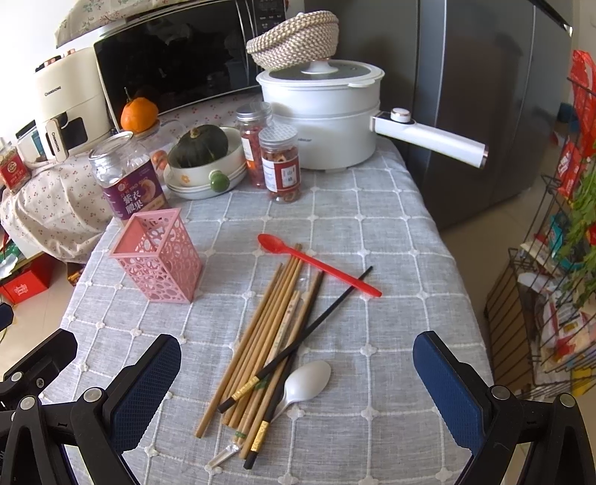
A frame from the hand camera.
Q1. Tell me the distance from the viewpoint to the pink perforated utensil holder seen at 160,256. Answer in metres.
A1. 0.266 metres

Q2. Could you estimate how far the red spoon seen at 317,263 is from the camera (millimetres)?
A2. 350 millimetres

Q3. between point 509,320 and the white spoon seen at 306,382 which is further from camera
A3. point 509,320

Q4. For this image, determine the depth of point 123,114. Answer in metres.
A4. 0.413 metres

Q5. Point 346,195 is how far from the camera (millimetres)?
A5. 453 millimetres

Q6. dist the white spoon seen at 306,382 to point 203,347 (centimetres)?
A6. 12.7 centimetres

